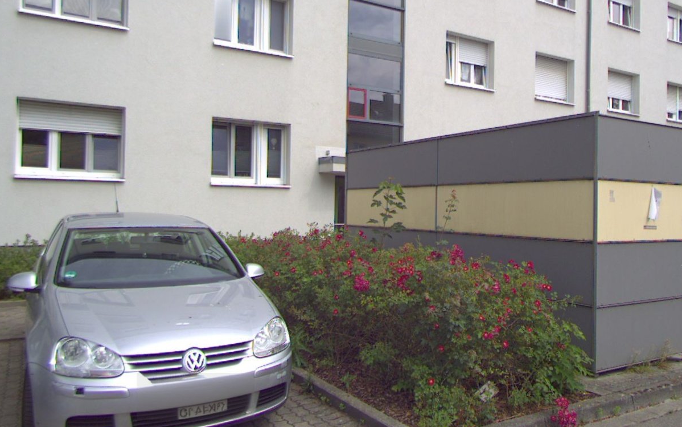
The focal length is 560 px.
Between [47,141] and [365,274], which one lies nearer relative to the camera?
[365,274]

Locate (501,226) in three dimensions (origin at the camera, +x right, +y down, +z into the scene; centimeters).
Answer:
(169, 13, 576)

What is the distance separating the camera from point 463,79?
15226 millimetres

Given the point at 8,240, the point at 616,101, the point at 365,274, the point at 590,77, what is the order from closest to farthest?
1. the point at 365,274
2. the point at 8,240
3. the point at 590,77
4. the point at 616,101

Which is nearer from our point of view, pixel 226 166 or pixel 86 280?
pixel 86 280

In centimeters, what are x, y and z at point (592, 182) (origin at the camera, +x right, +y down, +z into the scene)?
(225, -27, 487)

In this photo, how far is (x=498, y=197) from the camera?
19.0 ft

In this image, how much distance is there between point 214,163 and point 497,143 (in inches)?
299

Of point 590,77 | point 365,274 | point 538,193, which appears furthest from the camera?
point 590,77

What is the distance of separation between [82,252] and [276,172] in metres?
7.39

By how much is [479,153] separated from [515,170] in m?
0.55

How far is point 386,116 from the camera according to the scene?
15.0 metres

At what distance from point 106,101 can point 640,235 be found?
9.31 m

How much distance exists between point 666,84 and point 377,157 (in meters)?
17.2

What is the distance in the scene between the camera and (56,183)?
1029cm

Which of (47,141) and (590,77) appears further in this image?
(590,77)

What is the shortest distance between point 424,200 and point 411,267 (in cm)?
278

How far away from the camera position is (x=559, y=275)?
16.8 ft

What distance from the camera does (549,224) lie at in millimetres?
5206

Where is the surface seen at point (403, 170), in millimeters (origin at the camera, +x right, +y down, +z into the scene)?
(817, -539, 7228)

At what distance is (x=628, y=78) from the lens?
61.7ft

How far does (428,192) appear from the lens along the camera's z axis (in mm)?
6812

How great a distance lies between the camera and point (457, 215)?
6346 millimetres
